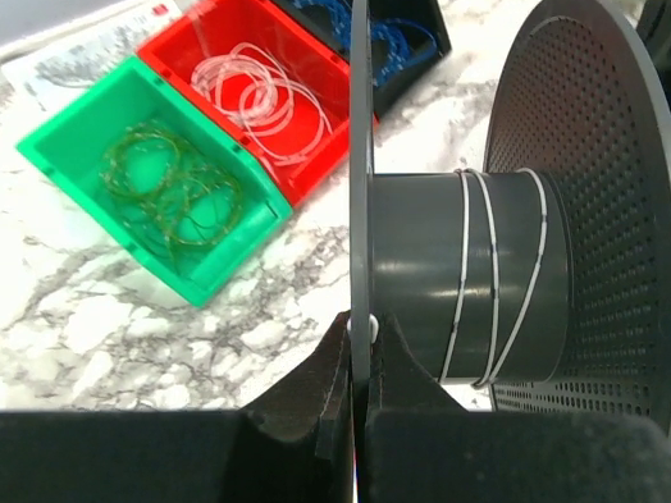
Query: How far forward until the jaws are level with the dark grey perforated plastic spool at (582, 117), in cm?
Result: 4.6 centimetres
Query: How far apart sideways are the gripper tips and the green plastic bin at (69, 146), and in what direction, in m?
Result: left 0.261 metres
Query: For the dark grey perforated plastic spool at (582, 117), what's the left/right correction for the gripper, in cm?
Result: right 6.3 centimetres
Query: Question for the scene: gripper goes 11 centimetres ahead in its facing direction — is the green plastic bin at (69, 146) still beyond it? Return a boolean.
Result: true
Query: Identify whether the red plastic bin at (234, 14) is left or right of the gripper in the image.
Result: left
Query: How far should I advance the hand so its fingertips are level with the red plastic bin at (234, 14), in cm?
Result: 39.5 centimetres
